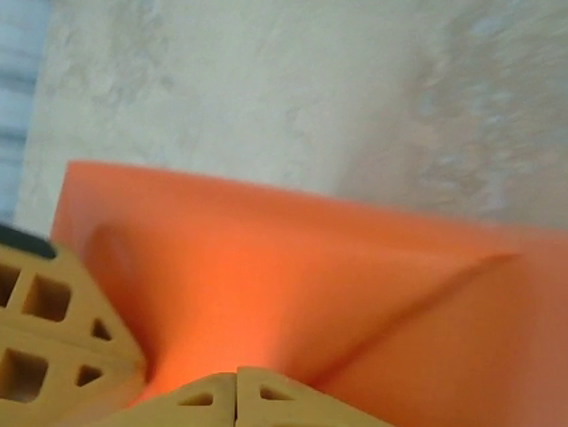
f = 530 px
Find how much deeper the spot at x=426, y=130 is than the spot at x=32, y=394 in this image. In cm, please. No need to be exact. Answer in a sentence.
The depth offset of the spot at x=426, y=130 relative to the spot at x=32, y=394 is 13 centimeters.
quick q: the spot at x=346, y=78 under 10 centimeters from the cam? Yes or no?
No
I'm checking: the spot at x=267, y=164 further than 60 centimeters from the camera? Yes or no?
No
